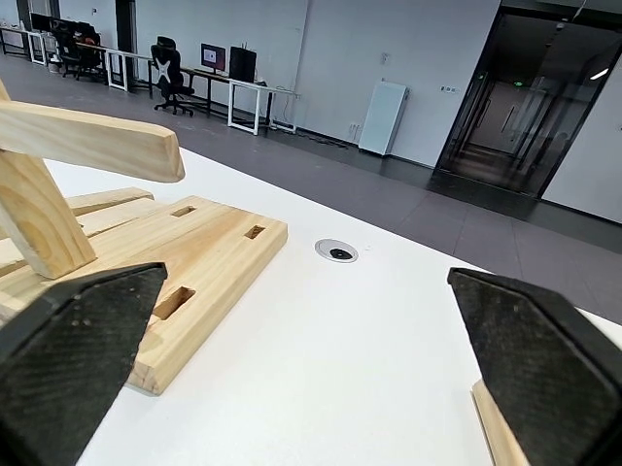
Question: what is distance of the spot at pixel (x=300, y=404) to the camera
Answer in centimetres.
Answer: It's about 18.6 cm away.

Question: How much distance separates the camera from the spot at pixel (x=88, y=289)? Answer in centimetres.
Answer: Looks like 6.3 cm.

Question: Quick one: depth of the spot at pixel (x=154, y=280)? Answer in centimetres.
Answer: Roughly 8.8 cm.

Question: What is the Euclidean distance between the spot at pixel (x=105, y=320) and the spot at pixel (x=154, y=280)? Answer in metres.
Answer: That's roughly 0.022 m.

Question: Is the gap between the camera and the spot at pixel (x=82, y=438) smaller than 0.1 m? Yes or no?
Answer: yes

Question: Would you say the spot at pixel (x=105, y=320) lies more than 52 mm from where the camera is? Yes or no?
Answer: yes

